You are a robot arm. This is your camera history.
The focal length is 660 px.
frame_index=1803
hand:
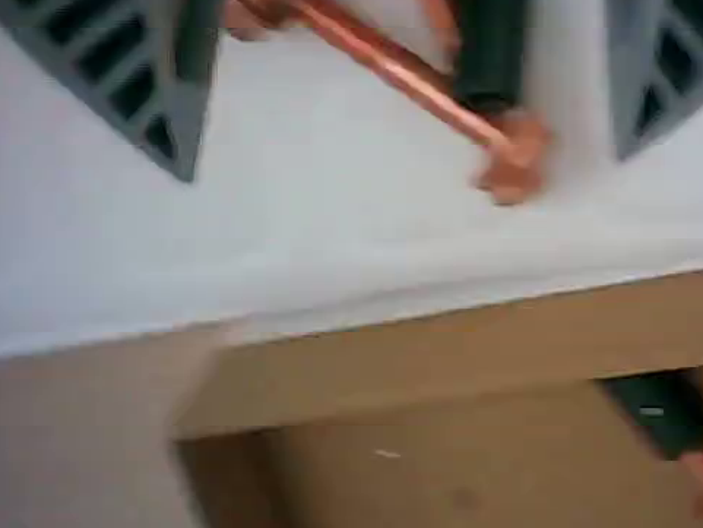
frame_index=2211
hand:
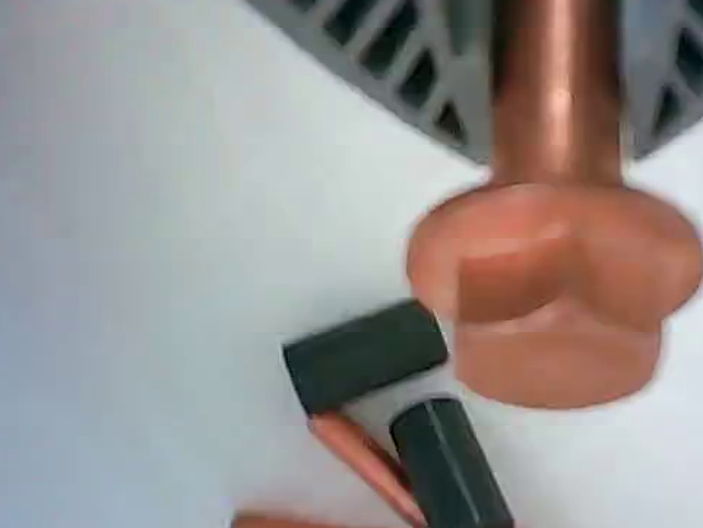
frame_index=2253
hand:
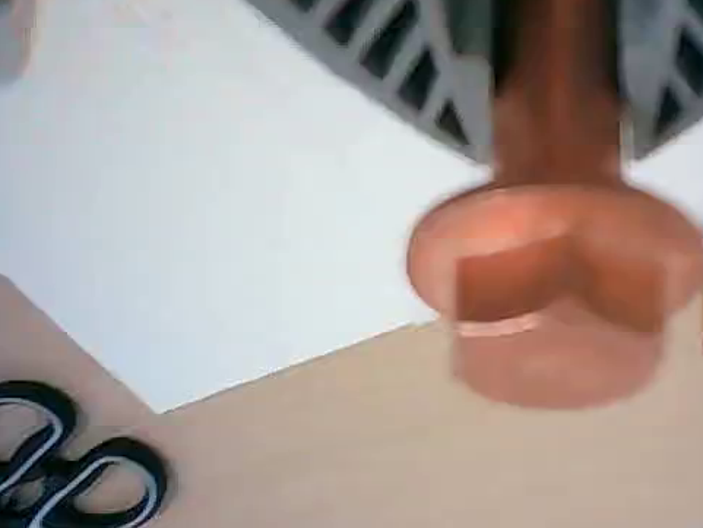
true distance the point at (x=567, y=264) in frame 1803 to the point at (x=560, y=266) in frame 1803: 3 millimeters
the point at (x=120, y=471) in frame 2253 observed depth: 315 millimeters
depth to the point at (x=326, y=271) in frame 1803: 254 millimeters
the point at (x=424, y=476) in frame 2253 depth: 339 millimeters
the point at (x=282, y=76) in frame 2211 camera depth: 335 millimeters
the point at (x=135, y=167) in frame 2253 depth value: 284 millimeters
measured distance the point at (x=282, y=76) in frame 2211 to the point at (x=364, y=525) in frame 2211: 218 millimeters
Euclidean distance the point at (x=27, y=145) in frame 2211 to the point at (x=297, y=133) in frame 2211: 139 millimeters
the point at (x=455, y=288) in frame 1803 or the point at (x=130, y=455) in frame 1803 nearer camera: the point at (x=455, y=288) in frame 1803
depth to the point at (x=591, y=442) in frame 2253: 343 millimeters
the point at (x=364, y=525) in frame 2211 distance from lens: 295 millimeters
